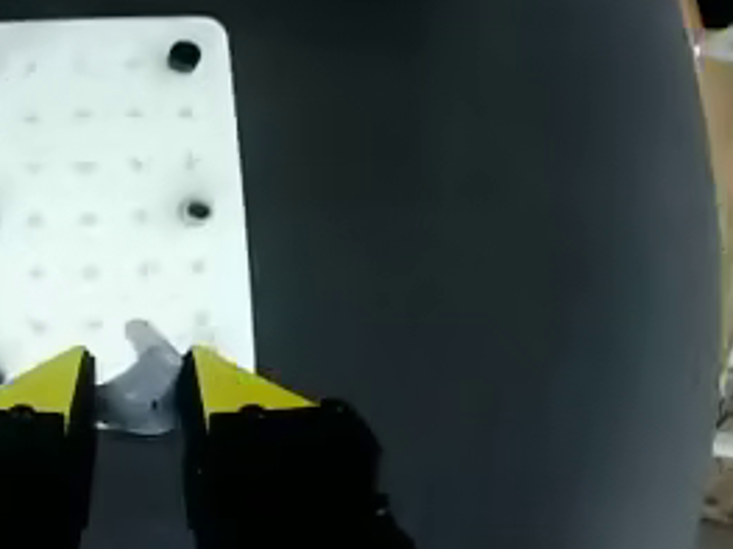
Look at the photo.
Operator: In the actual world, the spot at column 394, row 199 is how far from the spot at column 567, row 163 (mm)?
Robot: 116 mm
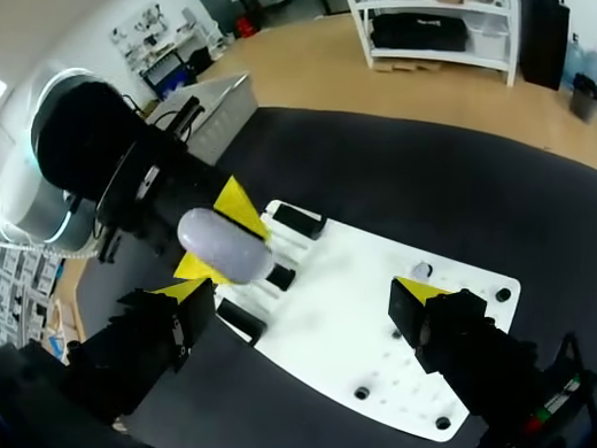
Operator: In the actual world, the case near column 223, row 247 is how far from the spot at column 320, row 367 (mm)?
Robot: 156 mm
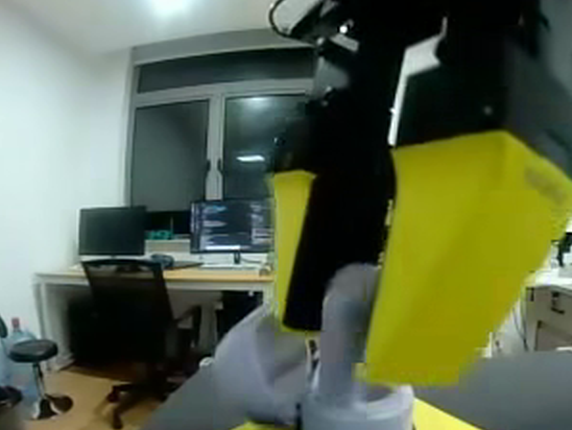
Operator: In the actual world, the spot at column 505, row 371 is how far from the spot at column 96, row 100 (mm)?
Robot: 3403 mm
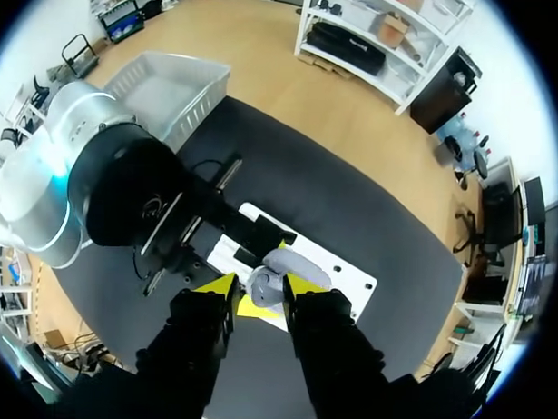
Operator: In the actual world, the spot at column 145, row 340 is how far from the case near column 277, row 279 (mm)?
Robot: 357 mm
